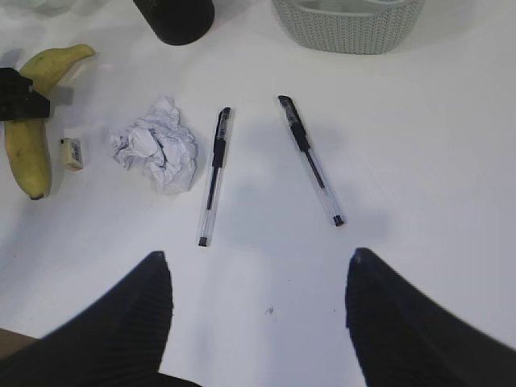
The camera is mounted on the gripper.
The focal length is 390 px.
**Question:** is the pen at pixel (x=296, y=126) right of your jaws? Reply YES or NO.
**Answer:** YES.

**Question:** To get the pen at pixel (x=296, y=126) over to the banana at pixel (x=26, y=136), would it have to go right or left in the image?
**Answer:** Left.

